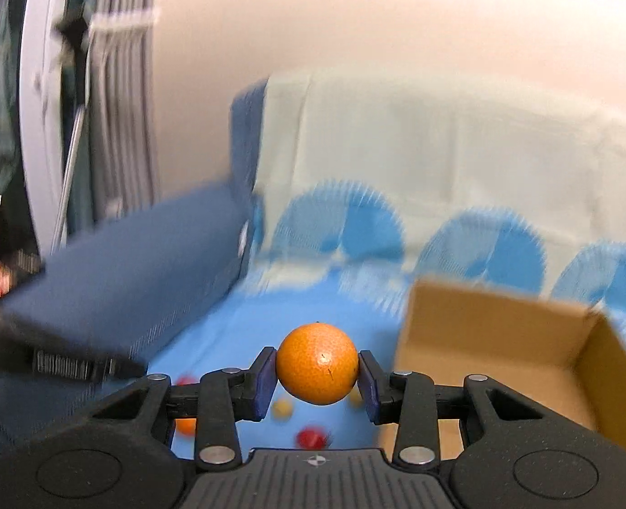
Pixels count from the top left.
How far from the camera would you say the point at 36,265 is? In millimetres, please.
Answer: 324 mm
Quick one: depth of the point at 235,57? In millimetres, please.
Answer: 815 mm
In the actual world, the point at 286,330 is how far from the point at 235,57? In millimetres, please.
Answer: 751 mm
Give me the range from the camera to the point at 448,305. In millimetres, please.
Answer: 407 mm
